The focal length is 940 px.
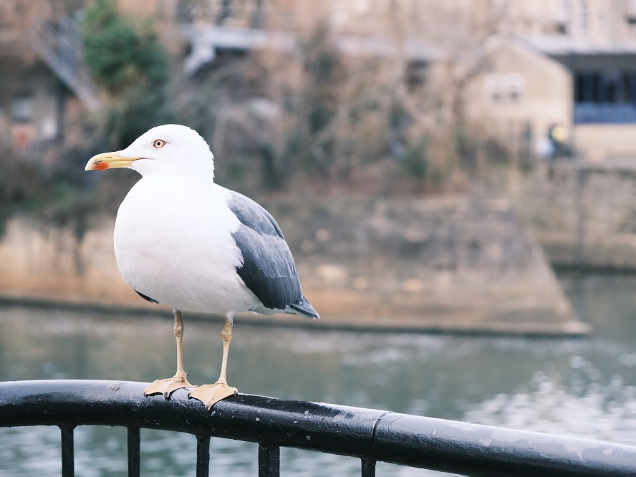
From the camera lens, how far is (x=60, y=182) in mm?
26374

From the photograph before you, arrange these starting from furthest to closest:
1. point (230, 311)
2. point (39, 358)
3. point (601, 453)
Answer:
1. point (39, 358)
2. point (230, 311)
3. point (601, 453)

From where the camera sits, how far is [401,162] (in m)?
25.5

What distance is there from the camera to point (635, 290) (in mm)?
30078

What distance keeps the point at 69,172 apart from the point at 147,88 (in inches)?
142

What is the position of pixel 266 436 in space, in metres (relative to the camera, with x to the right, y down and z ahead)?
(-0.12, 0.47, 2.24)

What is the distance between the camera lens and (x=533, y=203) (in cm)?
3307

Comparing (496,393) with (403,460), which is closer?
(403,460)

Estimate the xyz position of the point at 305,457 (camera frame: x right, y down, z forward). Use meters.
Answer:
(-0.18, 3.07, 13.24)

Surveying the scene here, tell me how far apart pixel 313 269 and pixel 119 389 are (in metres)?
21.4

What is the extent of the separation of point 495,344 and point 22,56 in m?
16.7

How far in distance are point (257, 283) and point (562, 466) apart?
134 cm

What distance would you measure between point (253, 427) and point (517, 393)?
15.5 meters

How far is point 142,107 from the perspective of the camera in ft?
81.0

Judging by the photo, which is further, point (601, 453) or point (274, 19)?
point (274, 19)

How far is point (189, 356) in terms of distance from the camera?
19098 mm

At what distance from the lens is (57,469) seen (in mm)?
12383

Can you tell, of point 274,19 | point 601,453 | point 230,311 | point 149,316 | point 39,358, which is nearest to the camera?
point 601,453

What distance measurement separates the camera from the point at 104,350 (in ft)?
65.4

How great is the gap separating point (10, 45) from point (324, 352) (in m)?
14.5

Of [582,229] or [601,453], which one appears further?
[582,229]

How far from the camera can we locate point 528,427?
14.4 meters

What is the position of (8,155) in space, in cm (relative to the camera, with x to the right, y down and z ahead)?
(-850, -229, 2585)
